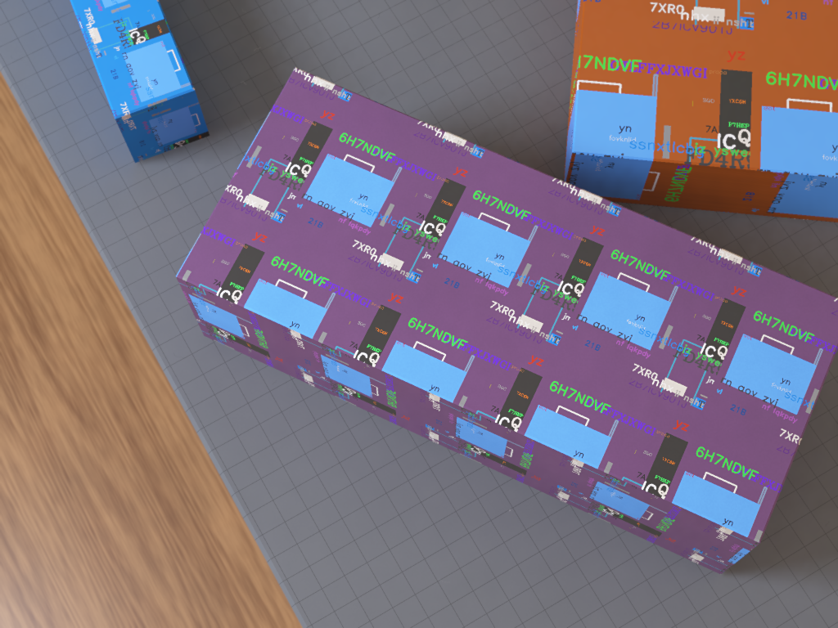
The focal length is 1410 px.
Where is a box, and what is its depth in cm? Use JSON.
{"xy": [515, 320], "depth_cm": 56.3}
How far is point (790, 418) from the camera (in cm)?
54.9
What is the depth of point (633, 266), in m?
0.570
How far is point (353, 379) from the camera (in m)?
0.591
